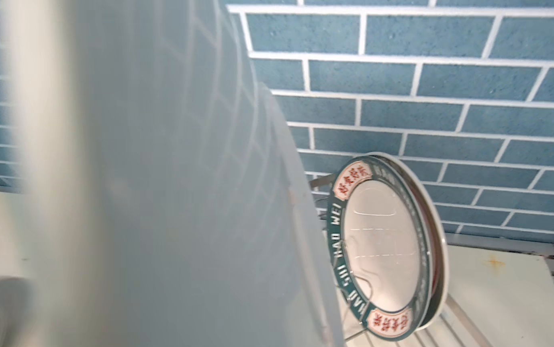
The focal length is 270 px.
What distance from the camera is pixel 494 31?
0.815 ft

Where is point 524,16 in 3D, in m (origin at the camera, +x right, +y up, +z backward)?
(0.229, 0.137, -0.234)

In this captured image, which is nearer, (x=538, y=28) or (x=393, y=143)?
(x=538, y=28)

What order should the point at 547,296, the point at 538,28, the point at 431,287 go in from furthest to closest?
the point at 547,296 > the point at 538,28 > the point at 431,287

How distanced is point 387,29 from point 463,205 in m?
0.279

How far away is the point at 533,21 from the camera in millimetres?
234

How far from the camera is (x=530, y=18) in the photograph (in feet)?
0.767

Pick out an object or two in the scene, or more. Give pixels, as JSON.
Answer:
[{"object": "green-rimmed lettered plate", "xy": [385, 251]}]

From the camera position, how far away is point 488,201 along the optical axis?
366mm

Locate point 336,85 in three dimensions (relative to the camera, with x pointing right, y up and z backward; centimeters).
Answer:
(7.4, 9.6, -33.3)

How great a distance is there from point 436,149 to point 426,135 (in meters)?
0.026

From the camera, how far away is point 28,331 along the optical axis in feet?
1.392

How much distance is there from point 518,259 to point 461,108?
0.256 meters

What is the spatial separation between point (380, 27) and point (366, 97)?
0.230 feet

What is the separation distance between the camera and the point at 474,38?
25.7 cm

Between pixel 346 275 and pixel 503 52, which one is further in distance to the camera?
pixel 346 275

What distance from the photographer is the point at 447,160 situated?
1.138ft

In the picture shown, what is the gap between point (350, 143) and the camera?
37.7 cm
